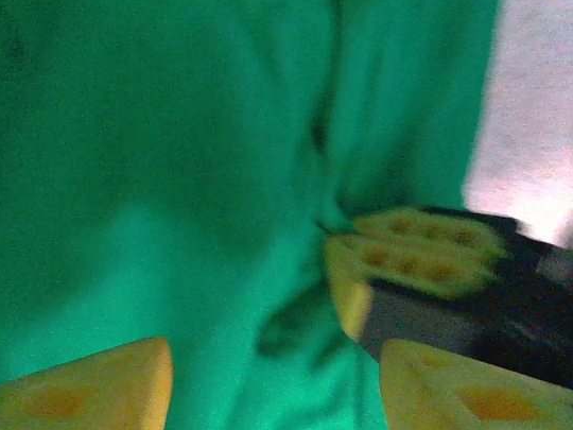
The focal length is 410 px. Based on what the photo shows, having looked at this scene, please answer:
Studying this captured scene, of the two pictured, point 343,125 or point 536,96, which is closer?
point 343,125

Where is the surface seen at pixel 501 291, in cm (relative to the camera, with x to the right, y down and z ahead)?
(6.6, 2.3, 12.9)

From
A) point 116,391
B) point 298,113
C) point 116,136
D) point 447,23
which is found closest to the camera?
point 116,391

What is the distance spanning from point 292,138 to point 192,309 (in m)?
0.073

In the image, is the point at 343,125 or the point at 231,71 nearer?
the point at 231,71

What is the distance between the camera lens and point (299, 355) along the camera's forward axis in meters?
0.183

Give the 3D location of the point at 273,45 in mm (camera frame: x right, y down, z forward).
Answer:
(-5, -60, 144)

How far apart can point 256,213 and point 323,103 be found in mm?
53

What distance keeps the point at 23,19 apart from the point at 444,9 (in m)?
0.172

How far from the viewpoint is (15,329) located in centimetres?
11.6

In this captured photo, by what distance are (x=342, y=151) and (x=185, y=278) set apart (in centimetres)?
8.2

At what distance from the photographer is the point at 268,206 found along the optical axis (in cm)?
15.3

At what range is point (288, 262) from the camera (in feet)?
0.546

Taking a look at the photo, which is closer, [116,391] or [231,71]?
[116,391]

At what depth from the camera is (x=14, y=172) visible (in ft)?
0.355

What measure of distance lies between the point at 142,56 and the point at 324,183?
0.279 ft

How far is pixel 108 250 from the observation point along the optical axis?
125mm

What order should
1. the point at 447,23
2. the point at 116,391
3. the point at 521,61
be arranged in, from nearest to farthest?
the point at 116,391
the point at 447,23
the point at 521,61

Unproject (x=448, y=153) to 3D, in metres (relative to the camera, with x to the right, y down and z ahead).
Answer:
(0.084, -0.032, 0.218)

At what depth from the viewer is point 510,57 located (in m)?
0.241

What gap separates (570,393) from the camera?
0.069 meters

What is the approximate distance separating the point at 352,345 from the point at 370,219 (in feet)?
0.207

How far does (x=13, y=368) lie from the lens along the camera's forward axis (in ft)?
0.386
